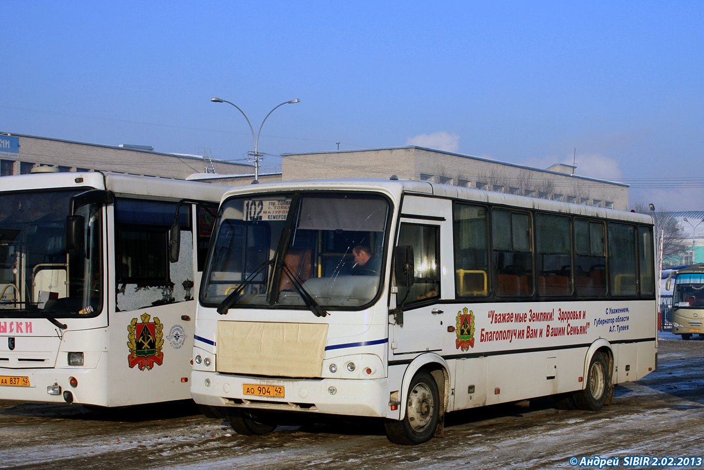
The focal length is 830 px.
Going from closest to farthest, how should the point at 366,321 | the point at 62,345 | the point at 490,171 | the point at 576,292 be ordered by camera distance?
the point at 366,321 → the point at 62,345 → the point at 576,292 → the point at 490,171

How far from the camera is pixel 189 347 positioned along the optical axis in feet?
34.8

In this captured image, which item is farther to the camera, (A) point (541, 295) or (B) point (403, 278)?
(A) point (541, 295)

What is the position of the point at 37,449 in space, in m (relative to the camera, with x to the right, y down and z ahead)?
(-3.18, 2.17, 8.44)

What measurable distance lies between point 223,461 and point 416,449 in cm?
198

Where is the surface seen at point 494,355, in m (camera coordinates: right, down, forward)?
(1.70, 1.44, 9.97)

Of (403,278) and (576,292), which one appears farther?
(576,292)

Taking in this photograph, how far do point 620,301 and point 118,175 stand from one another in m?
7.69

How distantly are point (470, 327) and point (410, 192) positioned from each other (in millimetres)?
1857

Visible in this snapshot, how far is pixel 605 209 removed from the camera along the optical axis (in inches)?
500

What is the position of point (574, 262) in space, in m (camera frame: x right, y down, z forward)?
(3.16, 0.39, 11.83)

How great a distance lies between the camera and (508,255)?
10422 mm

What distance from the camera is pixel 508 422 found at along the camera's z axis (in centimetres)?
1062

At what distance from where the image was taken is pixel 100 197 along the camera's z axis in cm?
941

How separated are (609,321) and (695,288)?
26.6 metres

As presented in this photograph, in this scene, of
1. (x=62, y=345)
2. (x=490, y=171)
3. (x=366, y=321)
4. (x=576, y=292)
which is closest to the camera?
(x=366, y=321)

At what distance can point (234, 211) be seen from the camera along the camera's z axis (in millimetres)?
9211

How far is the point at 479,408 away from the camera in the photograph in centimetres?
1232

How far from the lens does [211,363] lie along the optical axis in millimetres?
8633

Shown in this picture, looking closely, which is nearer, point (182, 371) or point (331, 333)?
point (331, 333)

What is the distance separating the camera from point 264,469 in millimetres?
7461

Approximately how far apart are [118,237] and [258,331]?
8.01 feet

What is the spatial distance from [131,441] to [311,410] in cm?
221
